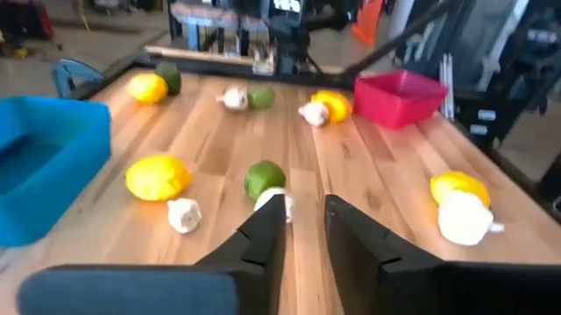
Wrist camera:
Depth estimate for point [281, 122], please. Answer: Approximately 52.6 cm
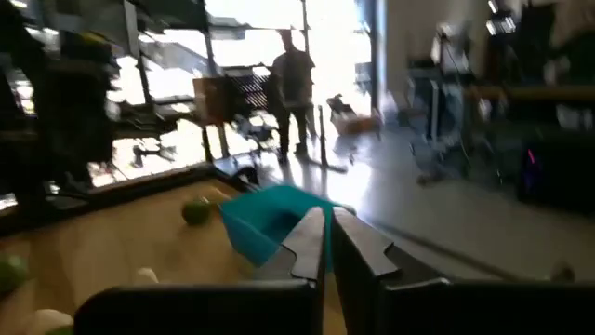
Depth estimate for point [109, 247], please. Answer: Approximately 48.9 cm
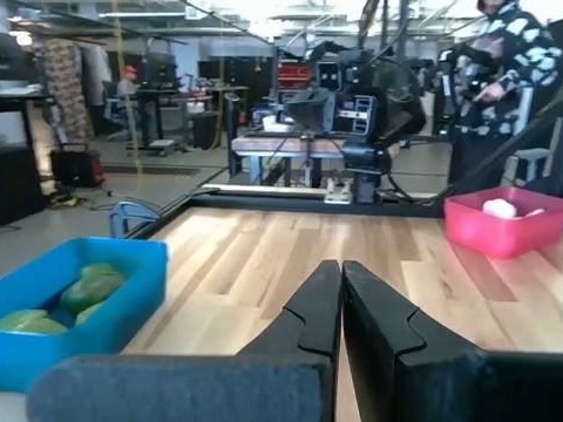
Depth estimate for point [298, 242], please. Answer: Approximately 62.4 cm
